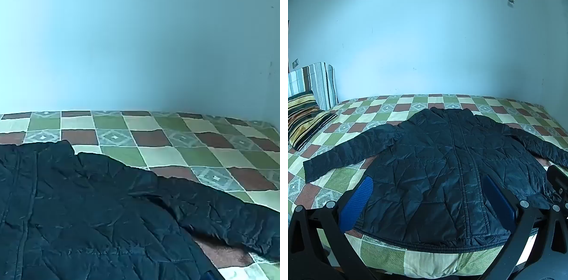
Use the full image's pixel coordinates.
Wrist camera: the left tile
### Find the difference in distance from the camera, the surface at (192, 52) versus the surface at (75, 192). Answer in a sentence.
In this image, the surface at (192, 52) is behind the surface at (75, 192) by roughly 492 millimeters.

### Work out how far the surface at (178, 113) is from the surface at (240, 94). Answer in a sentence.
The 3D distance between the surface at (178, 113) and the surface at (240, 94) comes to 286 millimeters.

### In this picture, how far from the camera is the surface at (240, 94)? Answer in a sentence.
The z-distance from the camera to the surface at (240, 94) is 1083 millimeters.

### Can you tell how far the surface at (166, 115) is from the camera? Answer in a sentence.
From the viewpoint of this photo, the surface at (166, 115) is 991 millimeters away.

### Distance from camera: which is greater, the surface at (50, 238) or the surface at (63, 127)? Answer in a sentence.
In this photo, of the surface at (50, 238) and the surface at (63, 127), the more distant one is the surface at (63, 127).

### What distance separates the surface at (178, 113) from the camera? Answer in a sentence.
The camera depth at the surface at (178, 113) is 1019 millimeters.

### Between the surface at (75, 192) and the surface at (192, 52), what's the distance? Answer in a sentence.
As the crow flies, the surface at (75, 192) to the surface at (192, 52) is 716 millimeters.

